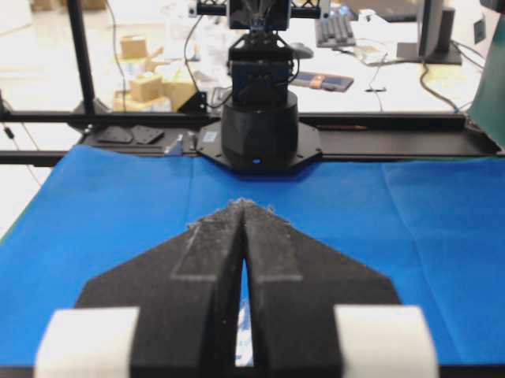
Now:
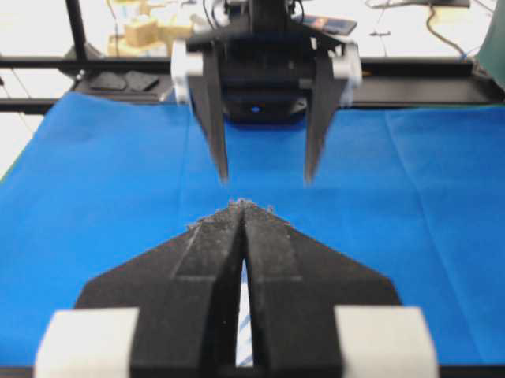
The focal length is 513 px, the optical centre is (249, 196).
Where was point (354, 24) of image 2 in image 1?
[351, 80]
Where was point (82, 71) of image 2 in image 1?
[90, 125]
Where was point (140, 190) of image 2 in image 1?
[144, 240]
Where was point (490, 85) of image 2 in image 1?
[482, 138]
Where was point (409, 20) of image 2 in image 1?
[404, 77]
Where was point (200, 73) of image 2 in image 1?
moved
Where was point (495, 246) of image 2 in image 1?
[491, 294]
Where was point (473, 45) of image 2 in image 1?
[465, 100]
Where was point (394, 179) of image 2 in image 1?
[392, 228]
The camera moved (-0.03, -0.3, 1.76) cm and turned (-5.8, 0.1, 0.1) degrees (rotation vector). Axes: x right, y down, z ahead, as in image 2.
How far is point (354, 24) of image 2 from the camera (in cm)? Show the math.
Same point in image 1: (351, 80)
Lens distortion: small
With the camera's turn undone = (351, 80) rotated by (5.8, -0.1, -0.1) degrees = (353, 24)
Parallax in x = 353 - 354 = -1 px, too small to triangulate
Estimated depth ~ 120.0 cm
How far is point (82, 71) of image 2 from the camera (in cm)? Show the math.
Same point in image 1: (90, 125)
Lens distortion: small
With the camera's turn undone = (90, 125) rotated by (5.8, -0.1, -0.1) degrees = (86, 71)
Parallax in x = 86 - 82 = 4 px, too small to triangulate
Estimated depth ~ 92.6 cm
